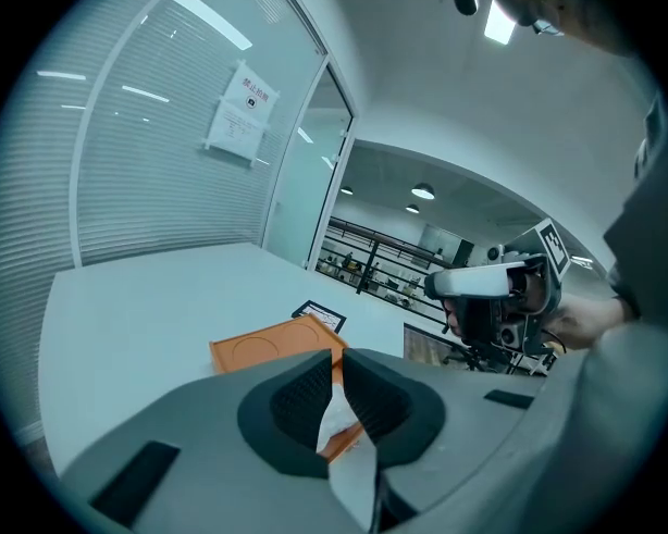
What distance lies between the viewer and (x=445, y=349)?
5.342 feet

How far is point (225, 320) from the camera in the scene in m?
0.383

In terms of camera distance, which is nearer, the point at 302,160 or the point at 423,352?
the point at 302,160

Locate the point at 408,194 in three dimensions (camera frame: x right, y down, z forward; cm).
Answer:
(219.9, -215.1, 433.1)

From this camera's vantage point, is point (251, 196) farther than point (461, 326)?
Yes

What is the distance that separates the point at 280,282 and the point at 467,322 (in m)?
0.640

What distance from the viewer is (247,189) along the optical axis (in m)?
0.890

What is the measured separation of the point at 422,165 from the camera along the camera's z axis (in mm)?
3505

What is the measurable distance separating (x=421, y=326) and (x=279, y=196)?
2.173 meters

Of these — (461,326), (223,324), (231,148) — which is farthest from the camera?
(231,148)

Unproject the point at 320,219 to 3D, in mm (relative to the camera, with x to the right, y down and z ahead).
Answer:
(-173, -604, 2008)

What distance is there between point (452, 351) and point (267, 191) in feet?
8.244

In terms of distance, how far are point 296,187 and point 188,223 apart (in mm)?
991

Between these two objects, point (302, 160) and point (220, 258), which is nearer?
point (220, 258)

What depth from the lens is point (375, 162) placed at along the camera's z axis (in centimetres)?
407.0

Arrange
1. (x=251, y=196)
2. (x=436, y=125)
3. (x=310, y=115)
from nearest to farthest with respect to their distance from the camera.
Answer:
(x=251, y=196)
(x=310, y=115)
(x=436, y=125)

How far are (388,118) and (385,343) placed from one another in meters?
2.480

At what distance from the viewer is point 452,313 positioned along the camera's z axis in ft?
0.530

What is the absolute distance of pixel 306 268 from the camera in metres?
2.225

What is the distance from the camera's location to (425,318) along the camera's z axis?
2.052 metres

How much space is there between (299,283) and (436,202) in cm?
542.4

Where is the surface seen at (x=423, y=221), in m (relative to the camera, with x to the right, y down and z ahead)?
(2.809, -1.425, 4.633)

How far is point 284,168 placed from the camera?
1.051 metres
